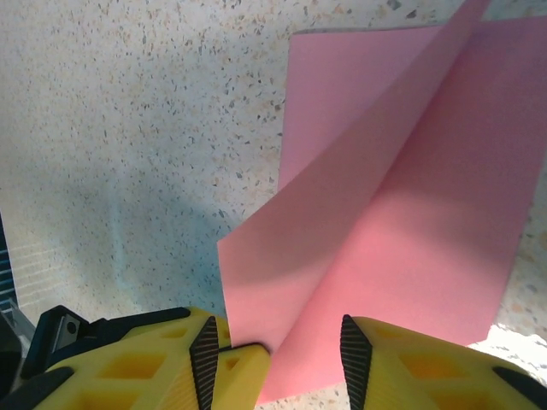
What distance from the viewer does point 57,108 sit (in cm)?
30.7

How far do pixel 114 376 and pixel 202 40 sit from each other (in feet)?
0.519

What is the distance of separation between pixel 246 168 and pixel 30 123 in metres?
0.330

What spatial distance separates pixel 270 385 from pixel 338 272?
76 mm

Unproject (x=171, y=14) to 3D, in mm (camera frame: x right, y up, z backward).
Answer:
(-57, 107, -182)

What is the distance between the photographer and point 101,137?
10.29 inches

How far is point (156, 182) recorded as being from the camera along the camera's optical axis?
0.726 feet

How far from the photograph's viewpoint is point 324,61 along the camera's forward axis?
0.130 m

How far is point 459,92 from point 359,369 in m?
0.086

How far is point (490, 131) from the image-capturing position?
0.100 m

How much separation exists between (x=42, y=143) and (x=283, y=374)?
34.6 centimetres

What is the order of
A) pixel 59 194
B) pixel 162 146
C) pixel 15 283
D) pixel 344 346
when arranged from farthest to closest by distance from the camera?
1. pixel 15 283
2. pixel 59 194
3. pixel 162 146
4. pixel 344 346

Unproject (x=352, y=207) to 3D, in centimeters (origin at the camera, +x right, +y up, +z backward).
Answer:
(2.9, 0.0, -12.5)

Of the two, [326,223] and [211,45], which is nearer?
[326,223]

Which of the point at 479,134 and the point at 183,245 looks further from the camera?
the point at 183,245

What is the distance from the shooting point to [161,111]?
204 millimetres

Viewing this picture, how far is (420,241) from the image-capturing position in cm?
11.9

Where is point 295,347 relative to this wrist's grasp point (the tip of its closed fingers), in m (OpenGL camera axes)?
(0.009, -0.033, -0.069)

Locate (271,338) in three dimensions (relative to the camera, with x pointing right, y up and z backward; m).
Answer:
(-0.001, -0.056, -0.144)

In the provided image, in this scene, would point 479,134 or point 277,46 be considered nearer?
point 479,134

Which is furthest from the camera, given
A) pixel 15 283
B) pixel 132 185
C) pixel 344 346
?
pixel 15 283

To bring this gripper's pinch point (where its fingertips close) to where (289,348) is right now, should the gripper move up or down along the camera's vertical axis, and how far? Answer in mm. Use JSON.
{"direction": "down", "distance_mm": 34}

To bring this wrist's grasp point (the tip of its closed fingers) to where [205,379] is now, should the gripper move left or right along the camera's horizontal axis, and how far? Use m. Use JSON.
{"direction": "left", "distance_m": 0.018}

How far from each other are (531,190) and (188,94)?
16.2 centimetres

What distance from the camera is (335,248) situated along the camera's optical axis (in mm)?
131

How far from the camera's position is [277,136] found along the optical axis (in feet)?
0.496

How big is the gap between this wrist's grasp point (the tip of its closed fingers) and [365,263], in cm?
5.6
